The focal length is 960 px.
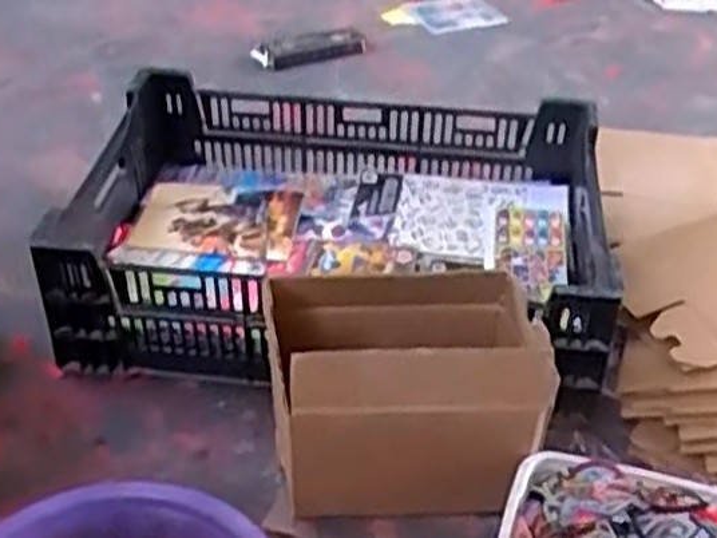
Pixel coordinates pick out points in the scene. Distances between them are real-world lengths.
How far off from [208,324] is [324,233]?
22.3cm

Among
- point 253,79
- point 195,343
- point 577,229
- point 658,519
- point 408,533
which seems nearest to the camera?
point 658,519

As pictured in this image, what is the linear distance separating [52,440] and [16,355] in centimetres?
13.8

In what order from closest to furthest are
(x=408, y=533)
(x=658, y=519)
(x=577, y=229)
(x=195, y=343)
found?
1. (x=658, y=519)
2. (x=408, y=533)
3. (x=195, y=343)
4. (x=577, y=229)

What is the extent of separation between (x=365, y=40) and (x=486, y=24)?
0.307m

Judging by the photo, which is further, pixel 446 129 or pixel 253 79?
pixel 253 79

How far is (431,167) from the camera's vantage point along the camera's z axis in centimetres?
126.5

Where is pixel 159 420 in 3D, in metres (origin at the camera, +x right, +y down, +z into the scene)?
(-0.216, 0.165, 1.042)

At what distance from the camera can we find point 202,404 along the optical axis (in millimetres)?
1066

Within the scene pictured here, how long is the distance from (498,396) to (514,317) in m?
0.104

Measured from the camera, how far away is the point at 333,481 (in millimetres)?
900

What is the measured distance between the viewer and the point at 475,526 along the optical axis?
3.029 feet

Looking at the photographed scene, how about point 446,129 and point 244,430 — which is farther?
point 446,129

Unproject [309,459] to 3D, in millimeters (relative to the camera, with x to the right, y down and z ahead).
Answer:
(-45, 174, 877)

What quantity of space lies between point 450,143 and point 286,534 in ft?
1.846

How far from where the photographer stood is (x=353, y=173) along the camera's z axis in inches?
50.20

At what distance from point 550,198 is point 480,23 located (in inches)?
27.36

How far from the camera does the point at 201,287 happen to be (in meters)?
1.010

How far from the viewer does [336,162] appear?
1.277 m

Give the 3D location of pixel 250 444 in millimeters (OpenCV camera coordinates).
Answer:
(-115, 188, 1025)

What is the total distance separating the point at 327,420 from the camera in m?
0.844

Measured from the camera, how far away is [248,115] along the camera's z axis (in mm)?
1234

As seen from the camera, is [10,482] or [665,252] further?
[665,252]
